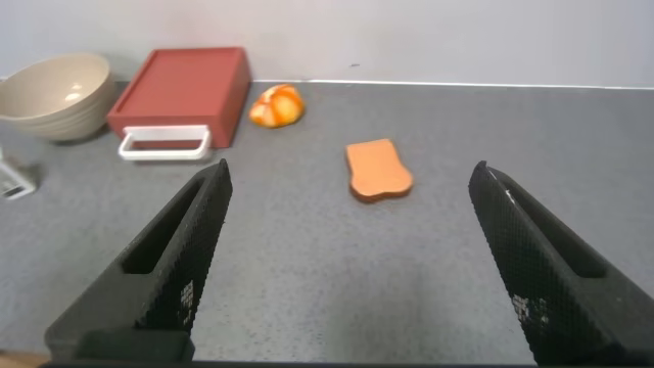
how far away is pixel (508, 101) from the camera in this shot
642 mm
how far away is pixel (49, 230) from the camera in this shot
515 mm
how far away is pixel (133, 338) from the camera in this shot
61 mm
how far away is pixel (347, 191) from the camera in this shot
528 mm
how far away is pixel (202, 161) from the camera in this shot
588 mm
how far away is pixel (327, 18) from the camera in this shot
609 mm
